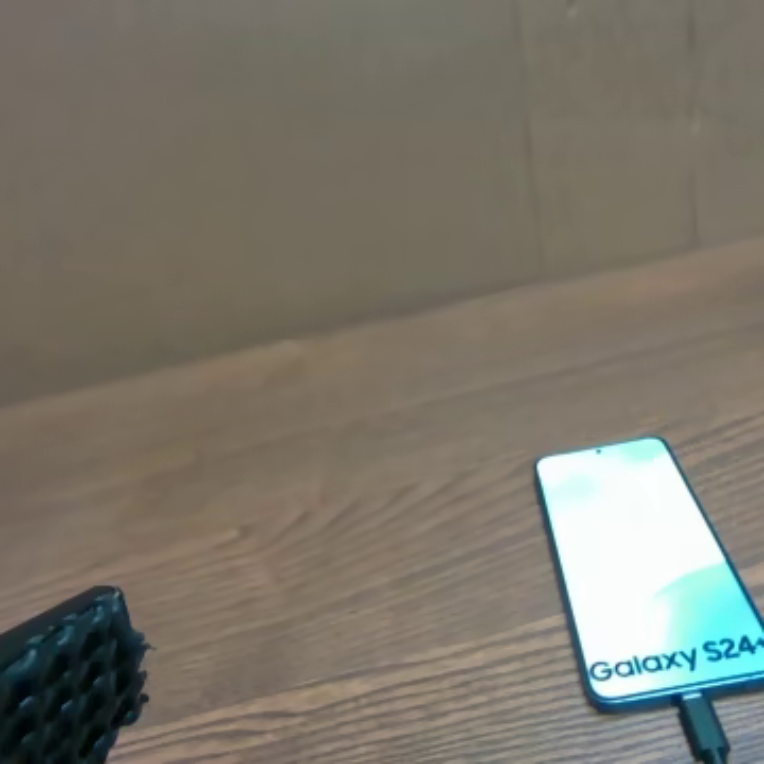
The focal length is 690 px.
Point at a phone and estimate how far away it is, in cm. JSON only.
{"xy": [671, 637], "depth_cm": 27.8}
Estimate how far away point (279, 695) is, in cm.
29.7
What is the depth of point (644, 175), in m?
0.612
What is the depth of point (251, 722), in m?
0.288
